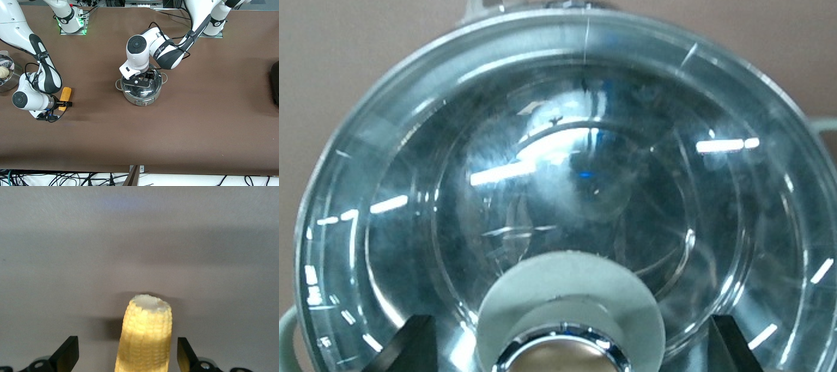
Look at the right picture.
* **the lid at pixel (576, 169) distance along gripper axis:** 5.1 cm
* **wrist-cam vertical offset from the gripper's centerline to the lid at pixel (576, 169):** Up: 4.9 cm
